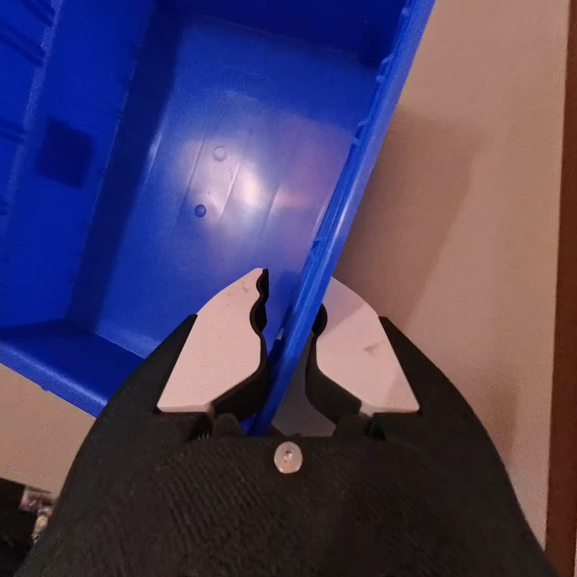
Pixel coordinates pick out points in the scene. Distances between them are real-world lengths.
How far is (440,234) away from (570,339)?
4.17 inches

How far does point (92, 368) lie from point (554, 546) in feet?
1.09

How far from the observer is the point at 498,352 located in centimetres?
16.7

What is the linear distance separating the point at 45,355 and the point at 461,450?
0.766 ft

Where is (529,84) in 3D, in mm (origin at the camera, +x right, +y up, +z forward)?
(165, 140, 166)

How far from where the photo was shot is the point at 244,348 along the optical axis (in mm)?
79

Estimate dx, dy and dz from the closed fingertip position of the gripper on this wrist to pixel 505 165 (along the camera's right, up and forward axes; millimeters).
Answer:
(150, 77, 23)

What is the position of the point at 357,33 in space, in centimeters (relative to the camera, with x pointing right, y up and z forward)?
(4.2, 15.6, 14.8)

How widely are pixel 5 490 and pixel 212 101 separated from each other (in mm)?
523

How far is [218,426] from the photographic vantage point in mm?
58

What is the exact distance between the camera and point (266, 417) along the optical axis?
95mm

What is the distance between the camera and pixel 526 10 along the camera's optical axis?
16.6 centimetres

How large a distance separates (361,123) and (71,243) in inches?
8.95

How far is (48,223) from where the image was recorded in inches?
7.00

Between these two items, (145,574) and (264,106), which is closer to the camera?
(145,574)

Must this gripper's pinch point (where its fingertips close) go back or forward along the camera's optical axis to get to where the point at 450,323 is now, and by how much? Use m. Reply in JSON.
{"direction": "forward", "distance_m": 0.029}

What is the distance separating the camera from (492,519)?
45mm

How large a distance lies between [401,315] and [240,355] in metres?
0.14

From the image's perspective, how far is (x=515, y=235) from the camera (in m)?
0.17

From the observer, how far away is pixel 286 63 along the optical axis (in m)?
0.17

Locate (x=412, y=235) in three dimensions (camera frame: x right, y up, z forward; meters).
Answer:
(0.092, 0.039, 0.179)

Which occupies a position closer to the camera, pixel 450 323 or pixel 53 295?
pixel 450 323

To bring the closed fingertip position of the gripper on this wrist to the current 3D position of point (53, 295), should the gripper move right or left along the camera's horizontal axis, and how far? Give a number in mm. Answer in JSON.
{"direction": "left", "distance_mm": 189}

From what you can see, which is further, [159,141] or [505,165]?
[159,141]

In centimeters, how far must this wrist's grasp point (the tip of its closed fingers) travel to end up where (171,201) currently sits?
11.8

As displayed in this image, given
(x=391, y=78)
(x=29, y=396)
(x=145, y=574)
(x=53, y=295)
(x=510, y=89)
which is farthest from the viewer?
(x=29, y=396)

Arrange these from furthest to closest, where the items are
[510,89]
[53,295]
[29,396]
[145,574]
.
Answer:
[29,396] → [53,295] → [510,89] → [145,574]
